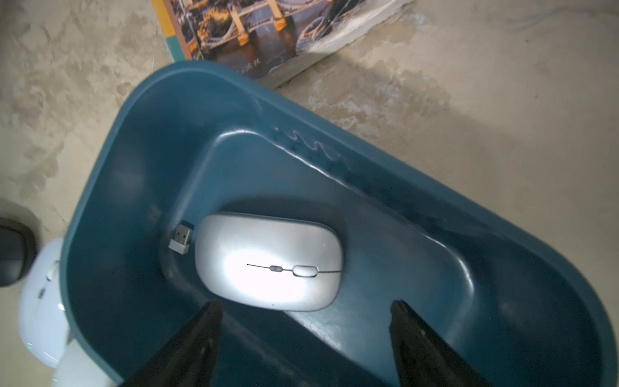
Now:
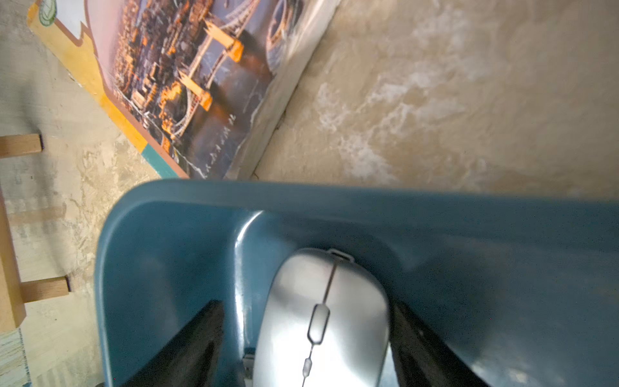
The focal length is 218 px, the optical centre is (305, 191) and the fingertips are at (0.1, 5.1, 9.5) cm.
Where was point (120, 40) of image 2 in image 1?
out of view
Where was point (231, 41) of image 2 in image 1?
[280, 16]
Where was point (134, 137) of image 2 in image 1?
[165, 22]
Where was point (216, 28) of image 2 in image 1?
[274, 1]
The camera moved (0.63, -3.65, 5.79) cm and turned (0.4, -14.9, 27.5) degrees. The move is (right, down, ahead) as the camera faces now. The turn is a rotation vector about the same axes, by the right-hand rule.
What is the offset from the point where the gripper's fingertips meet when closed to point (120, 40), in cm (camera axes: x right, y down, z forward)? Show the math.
In image 1: out of view, so can't triangulate
Depth by eye ≈ 15.0 cm
Right of the camera ≈ -12.8 cm
Down from the camera ≈ -9.7 cm
From the fingertips = (right, down, depth) − fingertips = (-12.8, -9.7, 15.0) − (0.1, 5.1, 9.5) = (-12.9, -14.8, 5.5) cm
Between the fingers? no
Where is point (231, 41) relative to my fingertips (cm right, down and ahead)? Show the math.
In image 1: (280, 16)
Lens distortion: small, but non-square pixels can throw off triangulation
Depth by eye ≈ 10.9 cm
Right of the camera ≈ -3.7 cm
Down from the camera ≈ -7.0 cm
From the fingertips = (right, down, depth) − fingertips = (-3.7, -7.0, 10.9) − (0.1, 5.1, 9.5) = (-3.8, -12.1, 1.4) cm
Between the fingers? no
